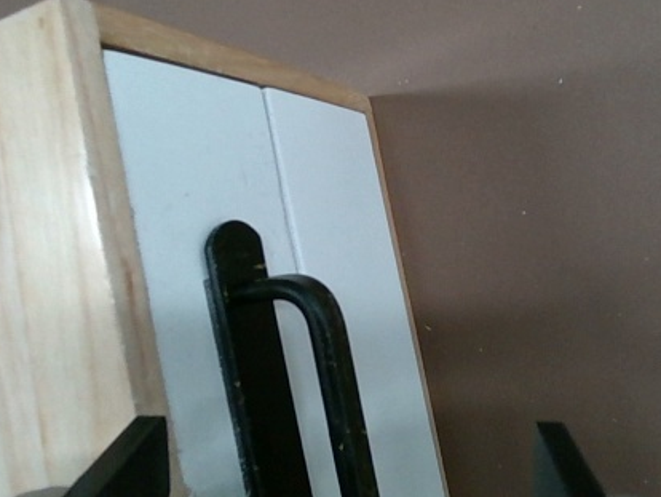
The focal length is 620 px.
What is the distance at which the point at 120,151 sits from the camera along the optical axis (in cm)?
17.6

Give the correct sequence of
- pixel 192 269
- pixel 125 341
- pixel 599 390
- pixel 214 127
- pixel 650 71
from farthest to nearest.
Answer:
1. pixel 599 390
2. pixel 650 71
3. pixel 214 127
4. pixel 192 269
5. pixel 125 341

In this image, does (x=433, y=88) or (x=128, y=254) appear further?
(x=433, y=88)

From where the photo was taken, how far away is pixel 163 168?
18.9 centimetres

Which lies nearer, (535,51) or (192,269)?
(192,269)

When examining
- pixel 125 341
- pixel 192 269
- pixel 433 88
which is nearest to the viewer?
pixel 125 341

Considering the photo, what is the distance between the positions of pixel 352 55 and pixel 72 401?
248 mm

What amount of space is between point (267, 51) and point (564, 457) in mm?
312

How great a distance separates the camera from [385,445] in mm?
283

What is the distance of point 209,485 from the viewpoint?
0.603ft

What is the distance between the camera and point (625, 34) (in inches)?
11.26

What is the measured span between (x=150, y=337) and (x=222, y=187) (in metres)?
0.061

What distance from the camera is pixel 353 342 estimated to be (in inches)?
10.76

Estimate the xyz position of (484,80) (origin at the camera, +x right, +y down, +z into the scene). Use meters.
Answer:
(0.082, -0.089, 0.320)

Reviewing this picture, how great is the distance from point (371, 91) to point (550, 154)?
0.351ft

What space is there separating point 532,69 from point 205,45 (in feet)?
0.574

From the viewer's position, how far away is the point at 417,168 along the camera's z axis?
341mm

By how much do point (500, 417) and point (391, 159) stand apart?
0.506 feet

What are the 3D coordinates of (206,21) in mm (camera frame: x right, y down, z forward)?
(-78, -144, 396)

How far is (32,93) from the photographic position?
6.75 inches

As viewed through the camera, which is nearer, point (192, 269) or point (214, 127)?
point (192, 269)

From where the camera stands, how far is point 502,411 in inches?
13.01

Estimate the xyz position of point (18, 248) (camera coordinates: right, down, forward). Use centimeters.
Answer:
(-8.6, 0.0, 17.9)
